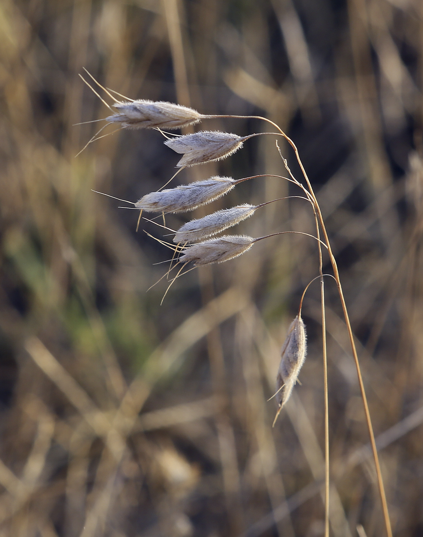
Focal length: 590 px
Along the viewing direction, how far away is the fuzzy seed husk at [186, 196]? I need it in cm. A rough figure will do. The camera is 11 cm from the fuzzy seed husk at [186, 196].
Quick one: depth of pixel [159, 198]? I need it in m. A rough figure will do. Estimated at 0.11 m.
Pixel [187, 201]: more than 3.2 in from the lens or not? yes
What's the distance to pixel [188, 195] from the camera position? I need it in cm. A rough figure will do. Its depth is about 11 cm.
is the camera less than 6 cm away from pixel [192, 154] no
